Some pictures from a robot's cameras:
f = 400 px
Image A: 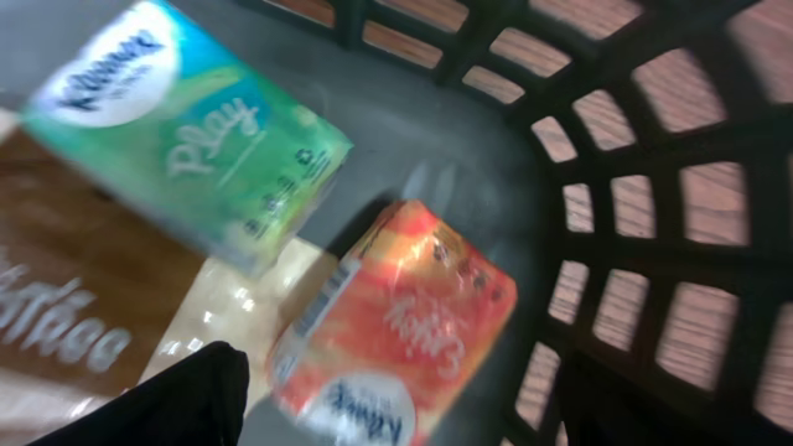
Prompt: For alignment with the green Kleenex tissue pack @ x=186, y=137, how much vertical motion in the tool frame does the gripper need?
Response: Shift 4.5 centimeters up to line up.

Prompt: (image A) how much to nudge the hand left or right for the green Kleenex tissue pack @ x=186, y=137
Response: Roughly 5.8 centimeters to the left.

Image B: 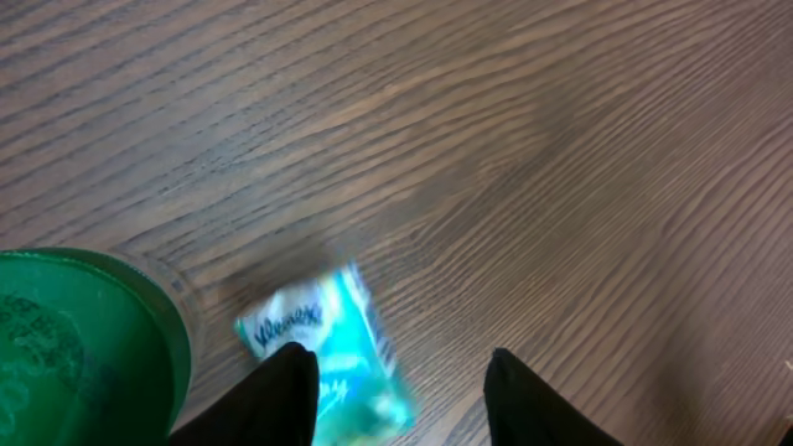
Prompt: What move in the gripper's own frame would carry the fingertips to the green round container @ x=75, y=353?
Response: Should be 6.9 centimeters to the left, 0.9 centimeters up and 0.6 centimeters back.

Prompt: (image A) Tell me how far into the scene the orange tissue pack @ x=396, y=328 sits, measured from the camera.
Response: Approximately 12.5 centimeters.

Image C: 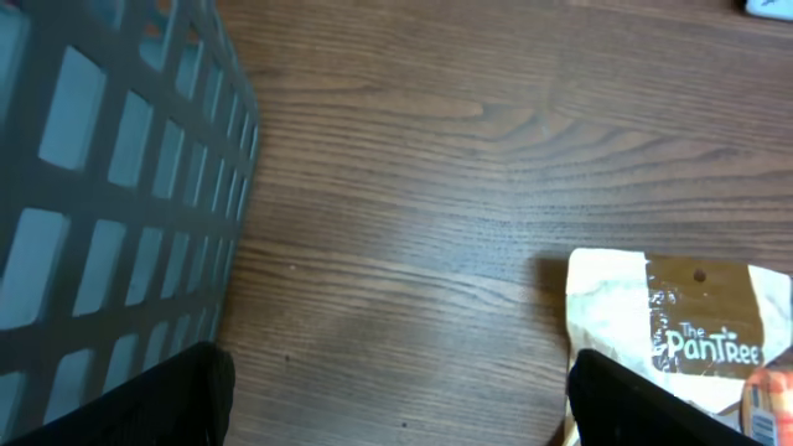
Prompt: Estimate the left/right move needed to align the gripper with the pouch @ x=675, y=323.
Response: Best guess: 15.6 centimeters to the right.

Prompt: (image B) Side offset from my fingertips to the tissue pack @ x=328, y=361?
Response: Approximately 3.0 centimeters to the left.

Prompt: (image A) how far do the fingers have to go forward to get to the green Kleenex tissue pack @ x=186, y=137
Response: 4.0 centimeters in the pointing direction.

